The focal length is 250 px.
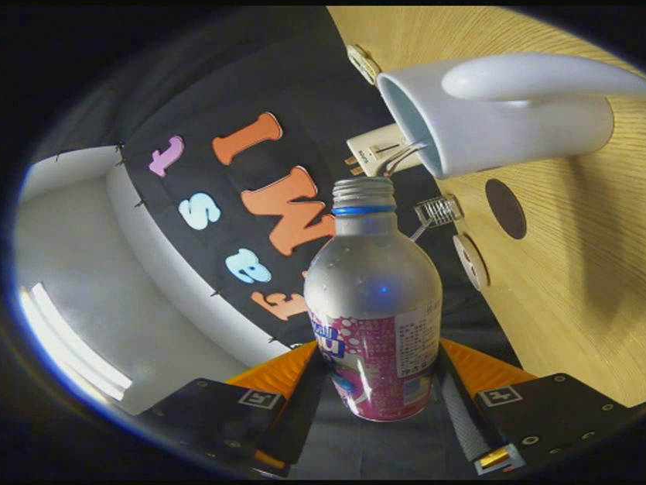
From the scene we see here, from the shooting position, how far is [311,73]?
69.7 cm

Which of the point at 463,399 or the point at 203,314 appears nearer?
the point at 463,399

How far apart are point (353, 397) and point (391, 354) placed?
0.04 m

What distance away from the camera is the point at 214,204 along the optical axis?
104.2cm

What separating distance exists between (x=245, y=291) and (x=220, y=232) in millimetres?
409

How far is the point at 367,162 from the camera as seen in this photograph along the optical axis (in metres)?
0.50

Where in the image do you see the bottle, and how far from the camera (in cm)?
[373,305], 9.1 cm

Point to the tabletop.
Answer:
(644, 274)

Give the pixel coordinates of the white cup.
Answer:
(514,131)

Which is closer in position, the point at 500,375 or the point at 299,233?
the point at 500,375

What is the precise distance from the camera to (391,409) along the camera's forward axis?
0.340 feet

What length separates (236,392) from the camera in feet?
0.25

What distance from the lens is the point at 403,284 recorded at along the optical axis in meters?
0.09

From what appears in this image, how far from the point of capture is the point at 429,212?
2.039 feet

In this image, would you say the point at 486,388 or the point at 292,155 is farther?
the point at 292,155

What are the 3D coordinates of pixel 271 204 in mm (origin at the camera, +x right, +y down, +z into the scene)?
(-215, -174, 1013)

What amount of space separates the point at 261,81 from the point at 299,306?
1.22 meters

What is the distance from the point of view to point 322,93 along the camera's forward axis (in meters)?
0.74

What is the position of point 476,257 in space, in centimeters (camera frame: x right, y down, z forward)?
(37.4, 4.0, 54.2)

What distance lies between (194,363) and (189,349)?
0.469ft

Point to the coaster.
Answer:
(505, 208)
